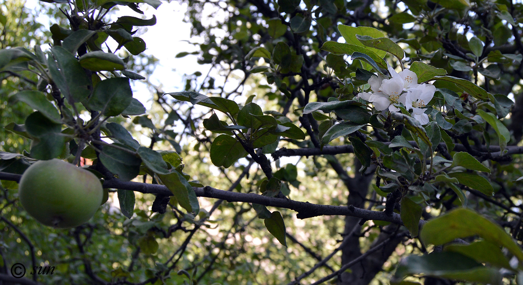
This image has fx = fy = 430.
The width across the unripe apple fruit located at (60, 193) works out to 67mm.
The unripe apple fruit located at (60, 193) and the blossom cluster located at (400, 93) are 320mm apart.
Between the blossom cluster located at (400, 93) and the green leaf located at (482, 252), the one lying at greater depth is the blossom cluster.
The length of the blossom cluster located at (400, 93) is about 71mm.
